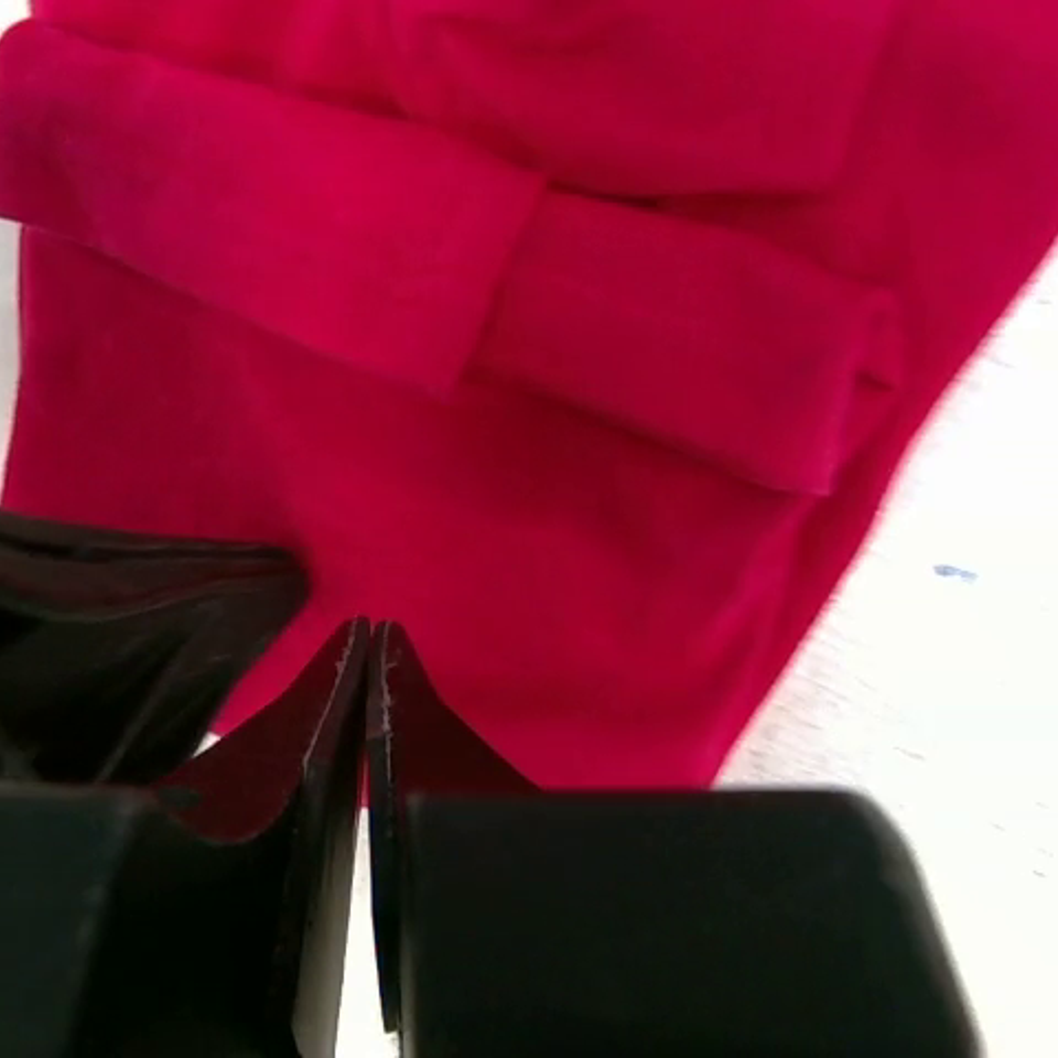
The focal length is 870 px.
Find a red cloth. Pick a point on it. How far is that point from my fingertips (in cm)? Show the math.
Where the fingertips would meet: at (369, 638), depth ≈ 14.9 cm
Red cloth: at (554, 314), depth ≈ 15.8 cm
Forward = object depth - fingertip depth = 15.8 - 14.9 = 0.9 cm
Right of the fingertips ≈ 3.3 cm
Down from the fingertips ≈ -5.8 cm
Distance = √(forward² + right² + down²) = √(0.9² + 3.3² + (-5.8)²) = 6.7 cm
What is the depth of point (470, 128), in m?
0.161
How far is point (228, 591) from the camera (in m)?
0.185
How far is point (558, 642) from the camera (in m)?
0.206
